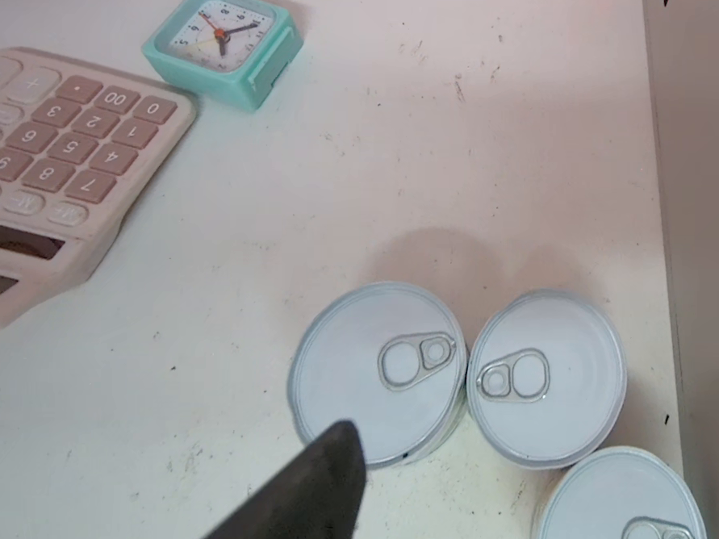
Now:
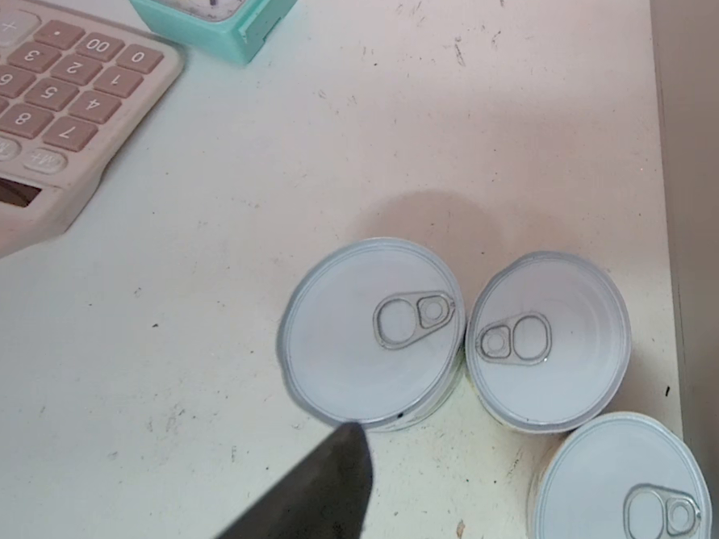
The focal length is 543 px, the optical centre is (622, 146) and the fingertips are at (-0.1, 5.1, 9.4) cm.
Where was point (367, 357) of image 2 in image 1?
[373, 397]
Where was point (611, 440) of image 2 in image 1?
[609, 474]
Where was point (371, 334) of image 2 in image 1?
[376, 376]
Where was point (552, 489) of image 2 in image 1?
[552, 523]
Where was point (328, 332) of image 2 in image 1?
[335, 375]
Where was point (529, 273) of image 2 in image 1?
[527, 312]
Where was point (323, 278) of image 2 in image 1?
[331, 323]
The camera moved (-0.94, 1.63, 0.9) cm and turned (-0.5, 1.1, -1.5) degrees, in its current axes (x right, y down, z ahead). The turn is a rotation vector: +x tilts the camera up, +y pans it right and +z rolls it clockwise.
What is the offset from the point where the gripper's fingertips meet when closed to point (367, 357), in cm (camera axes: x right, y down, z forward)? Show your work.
Match in image 1: (373, 397)
Lens distortion: small, but non-square pixels can throw off triangulation
Depth ≈ 22.9 cm
Right of the camera ≈ -10.8 cm
Down from the camera ≈ 8.3 cm
Offset = (right, down, depth) - fingertips = (-10.8, 8.3, 22.9) - (-0.1, 5.1, 9.4) = (-10.7, 3.2, 13.5) cm
Would the fingertips close on that exact spot? no
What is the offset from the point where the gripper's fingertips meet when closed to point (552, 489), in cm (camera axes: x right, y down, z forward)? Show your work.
Match in image 1: (552, 523)
Lens distortion: small, but non-square pixels can throw off triangulation
Depth ≈ 22.4 cm
Right of the camera ≈ -2.9 cm
Down from the camera ≈ 13.3 cm
Offset = (right, down, depth) - fingertips = (-2.9, 13.3, 22.4) - (-0.1, 5.1, 9.4) = (-2.8, 8.2, 13.0) cm
Would the fingertips close on that exact spot? no
